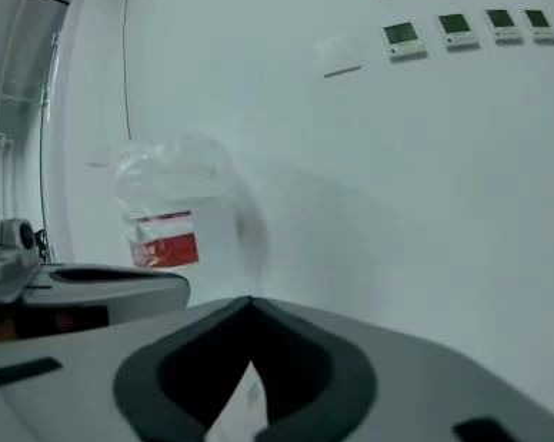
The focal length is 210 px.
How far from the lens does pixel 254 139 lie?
47.7cm

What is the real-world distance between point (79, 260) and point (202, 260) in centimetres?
64.7

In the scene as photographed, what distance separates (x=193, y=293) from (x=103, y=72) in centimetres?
102.1

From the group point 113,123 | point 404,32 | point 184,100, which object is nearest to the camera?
point 404,32

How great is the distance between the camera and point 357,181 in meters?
0.407

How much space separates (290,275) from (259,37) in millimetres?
593

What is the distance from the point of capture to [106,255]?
71.0 centimetres

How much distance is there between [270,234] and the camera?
49.9 centimetres

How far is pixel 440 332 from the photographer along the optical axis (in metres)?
0.378

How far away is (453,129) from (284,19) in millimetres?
453

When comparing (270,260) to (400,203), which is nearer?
(400,203)

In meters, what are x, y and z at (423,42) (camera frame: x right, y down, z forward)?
(0.300, -0.345, 0.299)

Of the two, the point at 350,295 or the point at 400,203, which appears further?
the point at 350,295

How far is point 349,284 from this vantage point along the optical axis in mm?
445

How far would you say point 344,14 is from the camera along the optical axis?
1.125 feet

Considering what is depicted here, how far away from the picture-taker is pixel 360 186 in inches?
15.99

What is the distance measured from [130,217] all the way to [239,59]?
1.514ft

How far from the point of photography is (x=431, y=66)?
306mm

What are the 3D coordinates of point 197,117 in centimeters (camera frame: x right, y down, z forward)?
(-21.9, -28.5, 53.0)

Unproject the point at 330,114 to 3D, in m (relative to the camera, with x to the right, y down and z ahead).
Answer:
(0.112, -0.216, 0.404)

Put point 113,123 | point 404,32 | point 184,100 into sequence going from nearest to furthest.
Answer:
point 404,32 → point 184,100 → point 113,123

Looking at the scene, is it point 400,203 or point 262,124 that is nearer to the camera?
point 400,203

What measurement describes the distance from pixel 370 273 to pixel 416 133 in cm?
28.7
